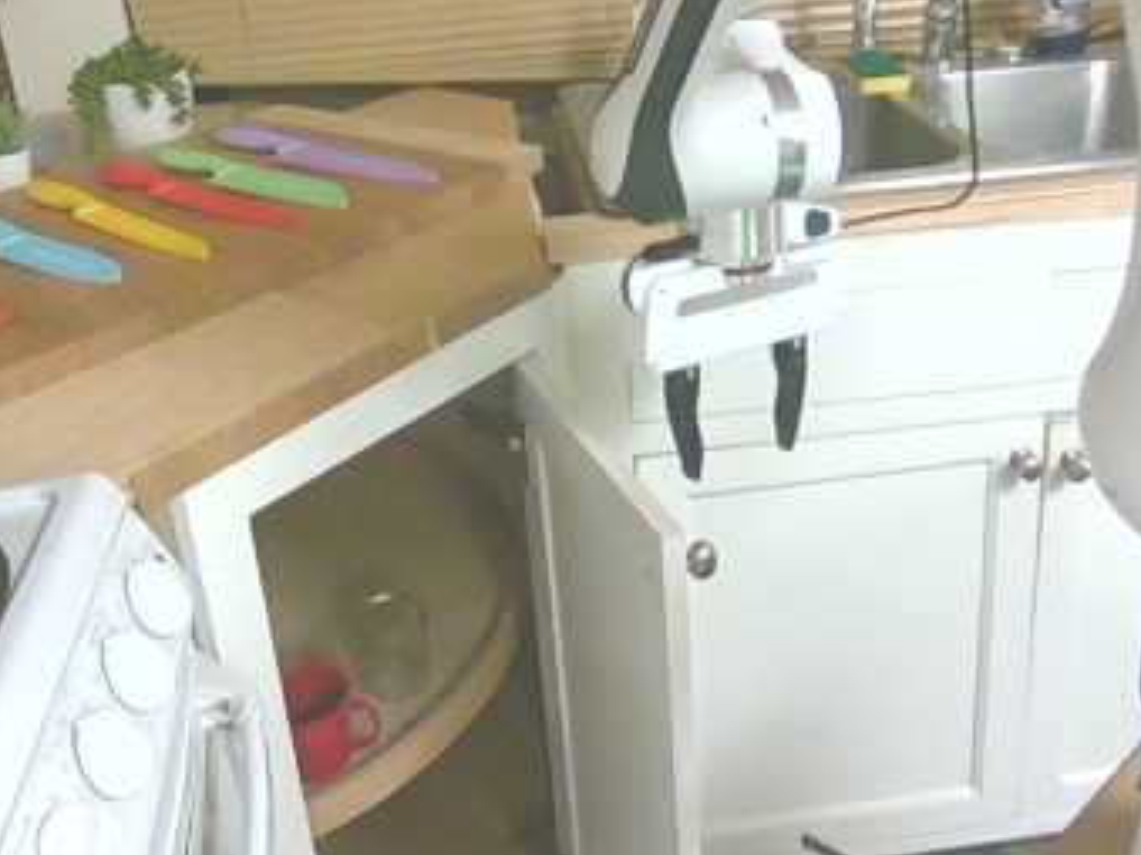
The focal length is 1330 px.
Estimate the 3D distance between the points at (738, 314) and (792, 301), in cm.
5.3
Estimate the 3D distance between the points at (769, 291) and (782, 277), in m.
0.016
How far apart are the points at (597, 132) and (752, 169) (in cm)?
10.6
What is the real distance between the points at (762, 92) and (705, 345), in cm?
21.8
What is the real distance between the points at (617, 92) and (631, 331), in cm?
20.3
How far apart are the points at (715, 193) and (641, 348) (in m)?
0.156
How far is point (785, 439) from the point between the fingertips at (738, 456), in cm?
4.3
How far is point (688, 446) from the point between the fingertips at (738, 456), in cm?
5.5
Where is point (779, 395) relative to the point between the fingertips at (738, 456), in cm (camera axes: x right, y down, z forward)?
3.4, -4.8, 0.8
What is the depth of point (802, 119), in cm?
87.8
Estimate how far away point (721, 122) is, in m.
0.867
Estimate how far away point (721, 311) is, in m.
1.012
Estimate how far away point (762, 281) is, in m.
1.031
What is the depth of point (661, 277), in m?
0.978
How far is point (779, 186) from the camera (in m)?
0.890
